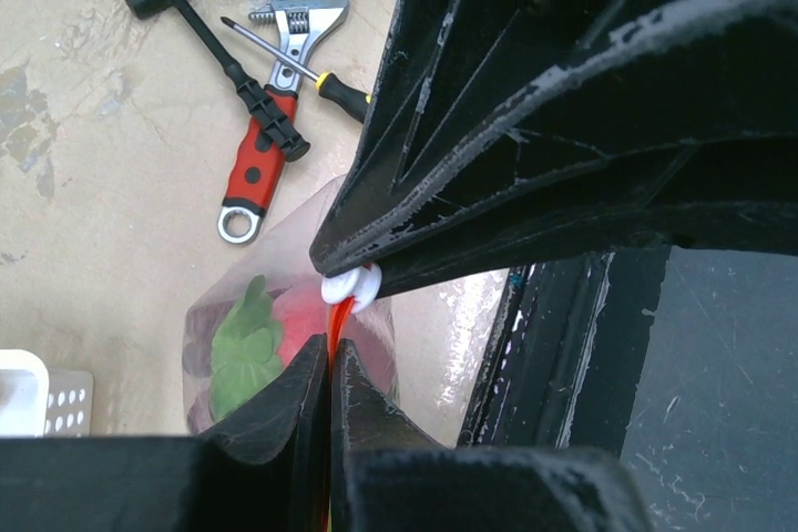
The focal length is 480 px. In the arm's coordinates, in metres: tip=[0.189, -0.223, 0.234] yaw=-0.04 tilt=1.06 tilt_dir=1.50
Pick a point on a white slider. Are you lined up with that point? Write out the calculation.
White slider: pixel (356, 285)
Spot straight below the gripper: (327, 365)
Gap right in the image ≈ 0.005 m
Gap up in the image ≈ 0.014 m
Image right, in the arm's axes = (cos(yaw), sin(yaw)) = (cos(-0.04), sin(-0.04)) = (0.999, -0.040)
Image up, in the arm's axes = (-sin(yaw), cos(yaw)) = (0.040, 0.999)
Move = gap right · image right + gap up · image up = 0.005 · (0.999, -0.040) + 0.014 · (0.040, 0.999) = (0.006, 0.014) m
Target = tip + move = (0.189, -0.223) + (0.006, 0.014) = (0.195, -0.209) m
Length of the move = √(0.006² + 0.014²) = 0.015 m
Lined up (within 0.02 m)? 0.015 < 0.02, so yes
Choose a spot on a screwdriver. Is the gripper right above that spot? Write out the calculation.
Screwdriver: pixel (353, 100)
Spot straight below the gripper: (327, 365)
Gap right in the image ≈ 0.016 m
Gap up in the image ≈ 0.210 m
Image right, in the arm's axes = (cos(yaw), sin(yaw)) = (cos(-0.04), sin(-0.04)) = (0.999, -0.040)
Image up, in the arm's axes = (-sin(yaw), cos(yaw)) = (0.040, 0.999)
Move = gap right · image right + gap up · image up = 0.016 · (0.999, -0.040) + 0.210 · (0.040, 0.999) = (0.024, 0.209) m
Target = tip + move = (0.189, -0.223) + (0.024, 0.209) = (0.213, -0.014) m
Length of the move = √(0.024² + 0.209²) = 0.210 m
Lined up (within 0.02 m)? 0.210 ≥ 0.02, so no
